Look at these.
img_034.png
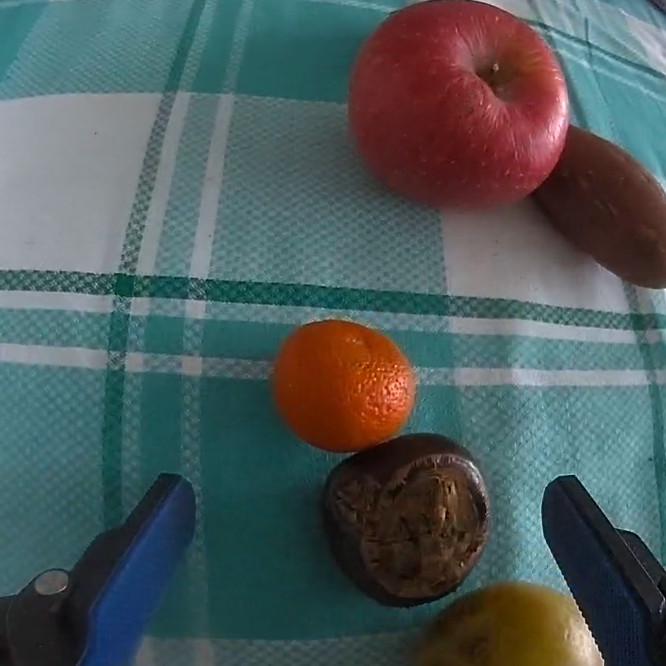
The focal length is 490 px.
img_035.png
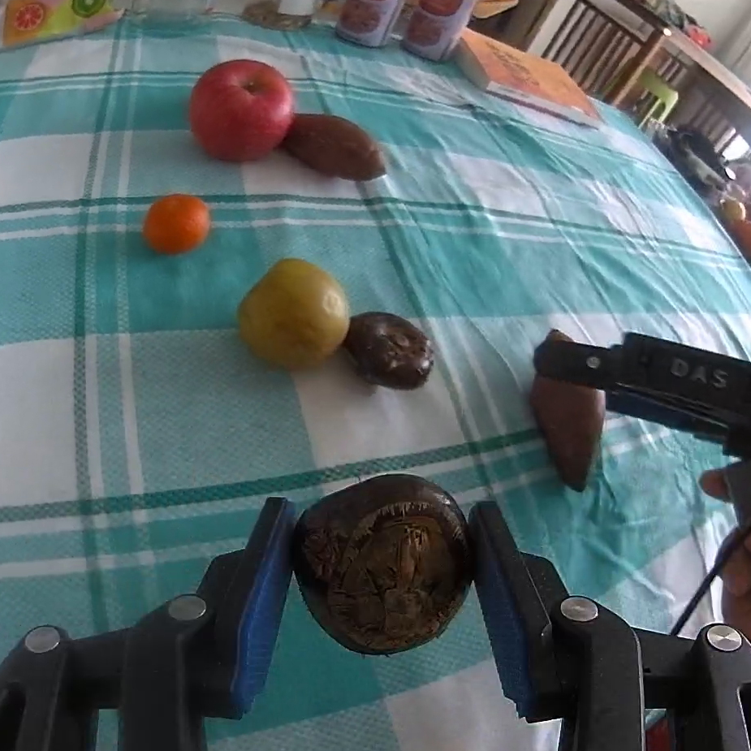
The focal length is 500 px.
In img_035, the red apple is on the left.
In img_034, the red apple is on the right.
